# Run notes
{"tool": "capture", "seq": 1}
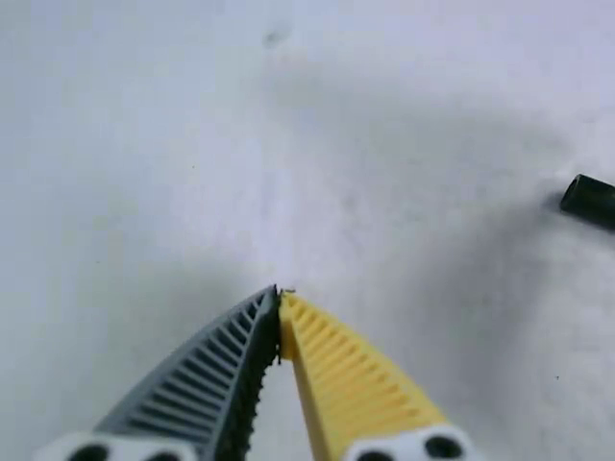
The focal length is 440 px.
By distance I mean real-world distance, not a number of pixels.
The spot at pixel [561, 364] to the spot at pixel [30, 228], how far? 23.8 cm
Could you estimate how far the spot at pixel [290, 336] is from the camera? 11.5 cm
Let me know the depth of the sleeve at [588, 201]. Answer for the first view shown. 18.2 cm
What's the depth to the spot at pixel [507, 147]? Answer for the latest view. 20.8 cm
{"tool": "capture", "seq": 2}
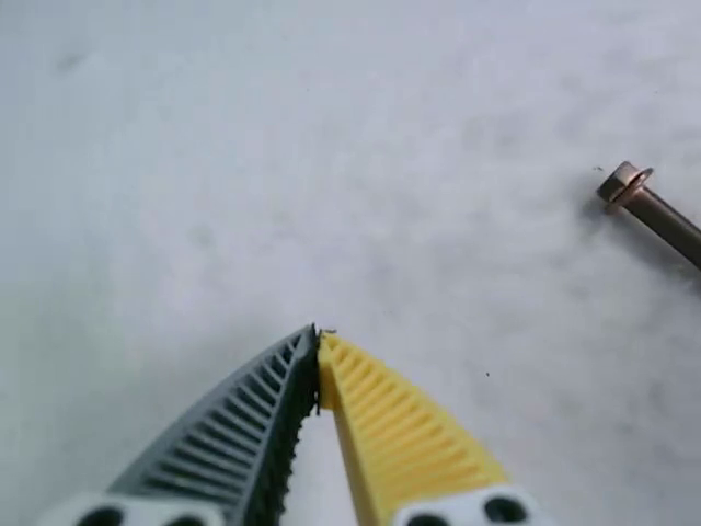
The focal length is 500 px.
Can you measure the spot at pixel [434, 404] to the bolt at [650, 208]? 11.3 cm
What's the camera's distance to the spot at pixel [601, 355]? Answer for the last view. 15.4 cm
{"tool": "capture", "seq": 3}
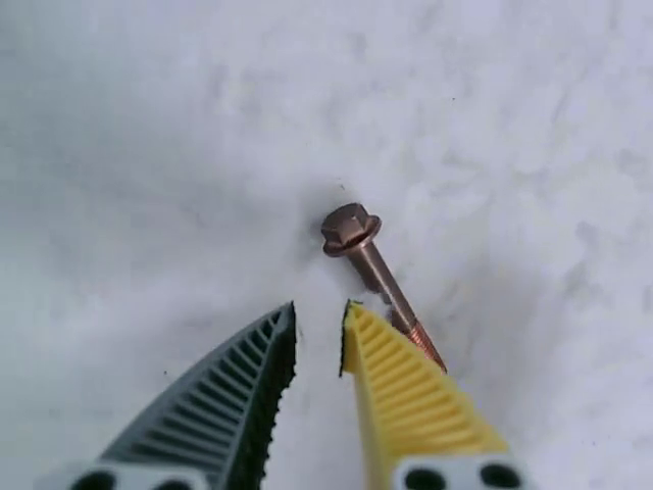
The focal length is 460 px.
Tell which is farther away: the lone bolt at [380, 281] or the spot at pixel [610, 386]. The spot at pixel [610, 386]
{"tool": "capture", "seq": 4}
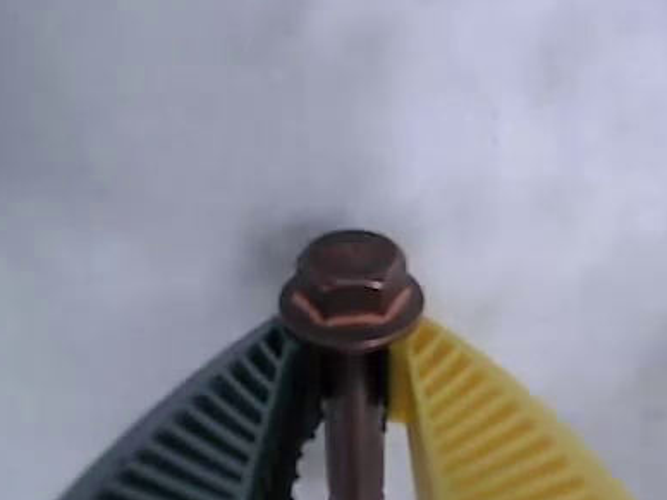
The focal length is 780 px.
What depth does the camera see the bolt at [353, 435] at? 11.7 cm
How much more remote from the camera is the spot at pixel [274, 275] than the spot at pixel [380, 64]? 2.2 cm
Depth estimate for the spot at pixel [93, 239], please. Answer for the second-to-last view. 14.1 cm
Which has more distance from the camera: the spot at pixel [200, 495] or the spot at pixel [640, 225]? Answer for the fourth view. The spot at pixel [640, 225]
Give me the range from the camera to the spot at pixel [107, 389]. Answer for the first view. 17.8 cm
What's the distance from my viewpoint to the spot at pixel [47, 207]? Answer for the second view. 18.8 cm
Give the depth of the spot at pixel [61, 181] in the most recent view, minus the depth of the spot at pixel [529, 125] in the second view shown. -6.9 cm
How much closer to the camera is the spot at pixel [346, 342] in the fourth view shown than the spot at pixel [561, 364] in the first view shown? 6.3 cm
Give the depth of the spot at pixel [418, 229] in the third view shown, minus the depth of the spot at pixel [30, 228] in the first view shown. -5.7 cm
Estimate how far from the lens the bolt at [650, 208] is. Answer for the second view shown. 16.2 cm
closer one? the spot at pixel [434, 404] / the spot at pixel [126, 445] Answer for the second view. The spot at pixel [434, 404]
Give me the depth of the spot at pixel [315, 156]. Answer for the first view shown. 21.2 cm
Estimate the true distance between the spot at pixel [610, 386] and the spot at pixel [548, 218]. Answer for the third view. 7.4 cm
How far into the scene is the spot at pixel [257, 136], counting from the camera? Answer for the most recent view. 11.0 cm
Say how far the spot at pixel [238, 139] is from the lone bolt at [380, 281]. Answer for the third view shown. 6.1 cm
